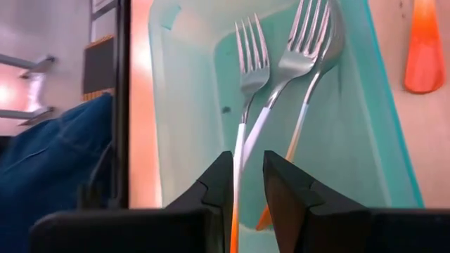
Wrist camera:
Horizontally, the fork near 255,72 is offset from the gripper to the right.
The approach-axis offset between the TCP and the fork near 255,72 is 9.5 cm.
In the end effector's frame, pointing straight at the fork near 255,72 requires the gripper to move up.
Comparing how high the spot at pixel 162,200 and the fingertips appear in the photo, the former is lower.
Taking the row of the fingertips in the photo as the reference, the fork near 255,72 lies above it.
